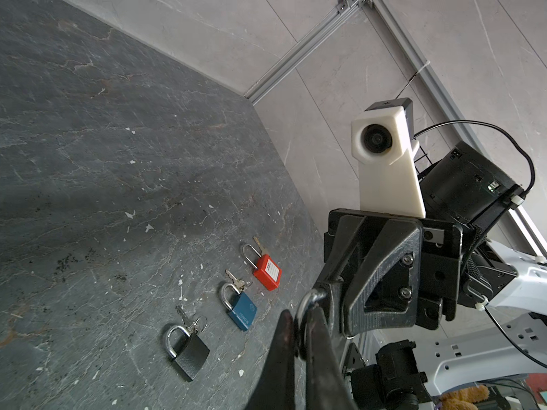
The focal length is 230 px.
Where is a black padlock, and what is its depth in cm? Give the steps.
Pixel: (192, 357)
Edges: (171, 327), (201, 368)
Size in the image = sqrt((201 - 171)^2 + (368 - 327)^2) = 51 px
Physical size: about 5.1 cm
Depth = focal length * physical size / size in the image = 230 * 5.1 / 51 = 23.0 cm
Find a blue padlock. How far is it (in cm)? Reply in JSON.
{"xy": [242, 313], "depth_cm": 31.6}
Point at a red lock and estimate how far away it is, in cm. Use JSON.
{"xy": [267, 271], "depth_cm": 39.3}
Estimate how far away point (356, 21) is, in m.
0.696
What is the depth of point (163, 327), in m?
0.242
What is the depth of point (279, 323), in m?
0.084
